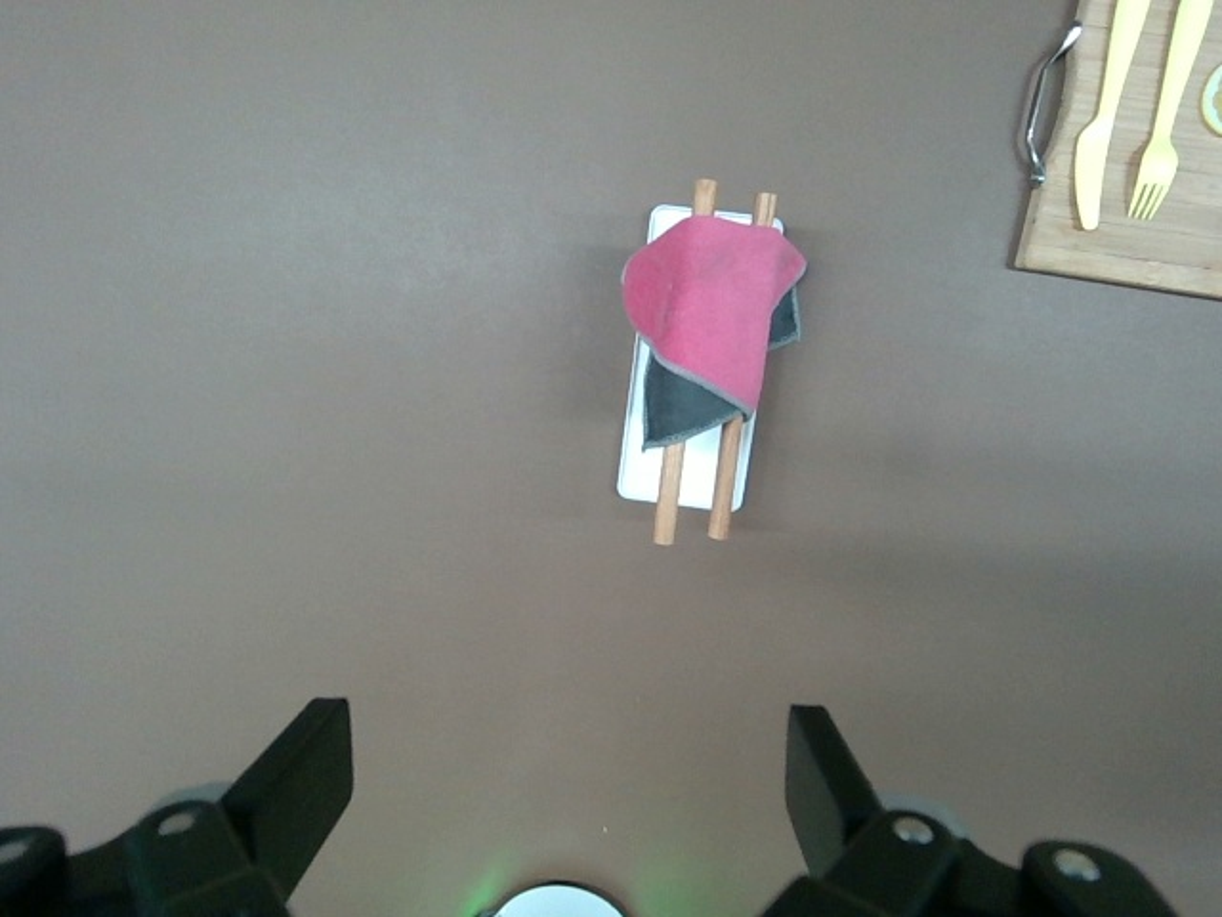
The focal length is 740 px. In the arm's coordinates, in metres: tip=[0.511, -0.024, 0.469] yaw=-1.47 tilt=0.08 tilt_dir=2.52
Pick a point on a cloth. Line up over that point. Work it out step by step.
Cloth: at (711, 297)
Where the gripper would land: (633, 460)
Gap right in the image ≈ 0.056 m
Gap up in the image ≈ 0.123 m
Image right, in the arm's axes = (cos(yaw), sin(yaw)) = (cos(-1.47), sin(-1.47)) = (0.101, -0.995)
Image up, in the arm's axes = (-sin(yaw), cos(yaw)) = (0.995, 0.101)
Move = gap right · image right + gap up · image up = 0.056 · (0.101, -0.995) + 0.123 · (0.995, 0.101) = (0.128, -0.043) m
New position = tip + move = (0.511, -0.024) + (0.128, -0.043) = (0.639, -0.067) m
Length of the move = √(0.128² + (-0.043)²) = 0.135 m
Lined up to begin with (within 0.02 m)? 0.135 ≥ 0.02, so no
